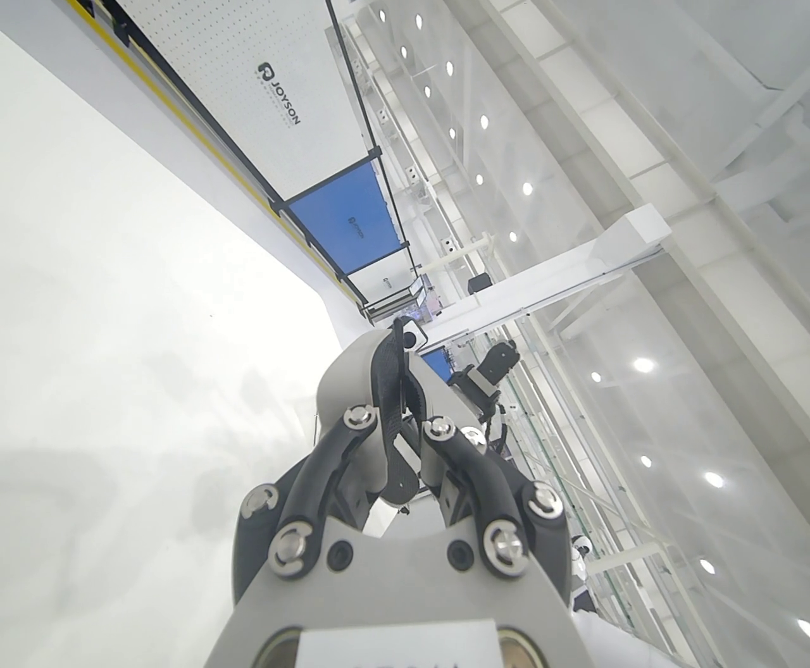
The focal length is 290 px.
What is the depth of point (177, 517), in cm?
21.2
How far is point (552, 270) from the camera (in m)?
3.093
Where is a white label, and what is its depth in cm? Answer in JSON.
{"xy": [448, 643], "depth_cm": 4.7}
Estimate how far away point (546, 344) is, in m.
4.361
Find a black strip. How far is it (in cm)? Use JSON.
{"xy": [375, 152], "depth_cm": 210.3}
